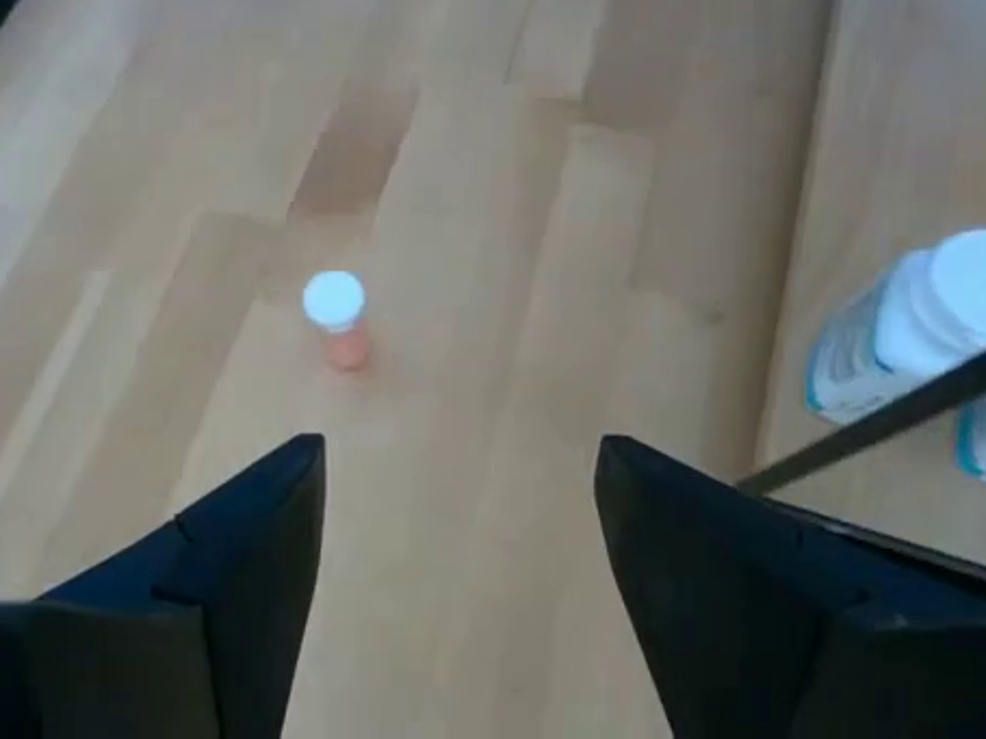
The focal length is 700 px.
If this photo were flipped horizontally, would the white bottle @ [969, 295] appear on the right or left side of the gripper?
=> Left.
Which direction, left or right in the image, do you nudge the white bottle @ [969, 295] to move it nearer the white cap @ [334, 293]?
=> Left.
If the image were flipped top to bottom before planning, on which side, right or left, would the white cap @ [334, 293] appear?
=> Left.
